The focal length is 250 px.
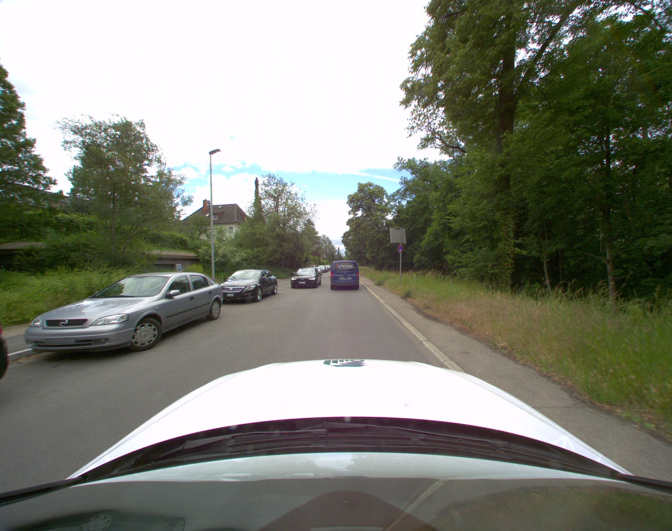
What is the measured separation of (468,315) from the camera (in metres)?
6.01

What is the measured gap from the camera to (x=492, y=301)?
6222 millimetres

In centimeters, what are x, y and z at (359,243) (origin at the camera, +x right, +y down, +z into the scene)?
(399, -440, 5450)

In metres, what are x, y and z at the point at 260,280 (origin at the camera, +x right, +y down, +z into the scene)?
(-3.67, 0.73, 11.56)

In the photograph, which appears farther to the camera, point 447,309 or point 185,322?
point 447,309

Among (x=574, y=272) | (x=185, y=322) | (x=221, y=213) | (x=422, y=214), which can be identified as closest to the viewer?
(x=185, y=322)

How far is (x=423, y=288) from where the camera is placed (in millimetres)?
10025

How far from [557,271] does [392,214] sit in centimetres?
2365

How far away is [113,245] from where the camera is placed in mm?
13242

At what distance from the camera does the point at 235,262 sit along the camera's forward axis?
93.5 feet

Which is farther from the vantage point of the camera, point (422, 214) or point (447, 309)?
point (422, 214)

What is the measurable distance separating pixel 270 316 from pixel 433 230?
25.8m

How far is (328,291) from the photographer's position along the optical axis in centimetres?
1520

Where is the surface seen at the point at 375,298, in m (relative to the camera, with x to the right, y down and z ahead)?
(1.60, 1.53, 11.51)

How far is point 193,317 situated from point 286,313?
2.71 meters

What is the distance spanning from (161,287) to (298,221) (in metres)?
30.6

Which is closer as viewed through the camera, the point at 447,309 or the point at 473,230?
the point at 447,309

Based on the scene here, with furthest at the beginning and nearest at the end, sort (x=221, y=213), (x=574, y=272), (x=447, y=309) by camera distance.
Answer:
(x=221, y=213)
(x=574, y=272)
(x=447, y=309)

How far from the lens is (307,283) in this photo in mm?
17503

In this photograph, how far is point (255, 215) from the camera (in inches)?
1359

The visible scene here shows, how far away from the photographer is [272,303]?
10.4m

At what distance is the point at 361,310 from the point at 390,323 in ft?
6.65

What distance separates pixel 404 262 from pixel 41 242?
40217 mm
